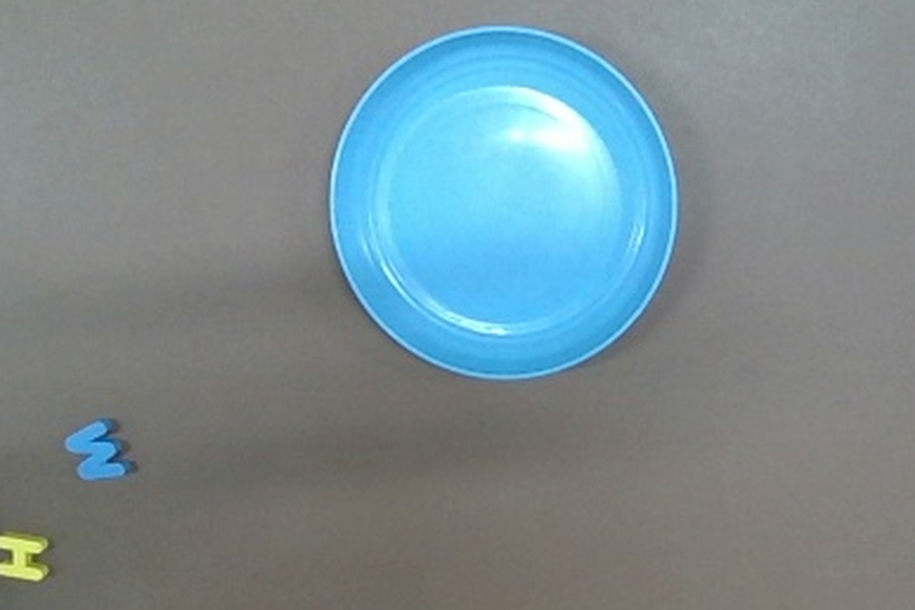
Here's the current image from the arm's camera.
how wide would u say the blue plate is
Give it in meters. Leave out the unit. 0.196
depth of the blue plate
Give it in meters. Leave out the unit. 0.531
